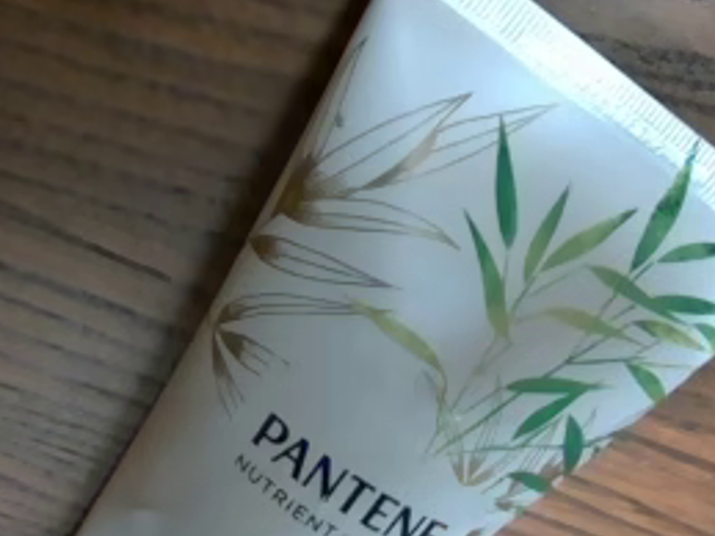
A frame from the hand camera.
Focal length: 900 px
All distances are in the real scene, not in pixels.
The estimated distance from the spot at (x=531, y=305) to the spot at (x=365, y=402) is three centimetres.
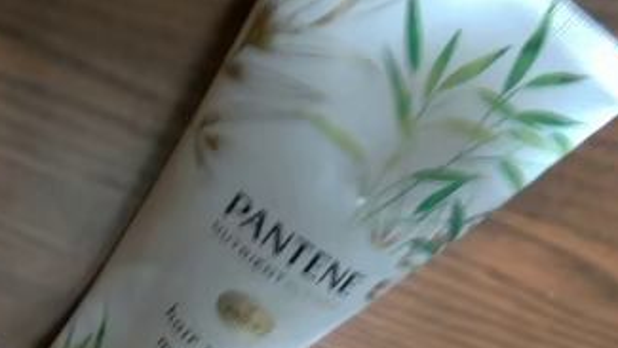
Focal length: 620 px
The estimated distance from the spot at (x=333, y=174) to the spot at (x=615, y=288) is ten centimetres.
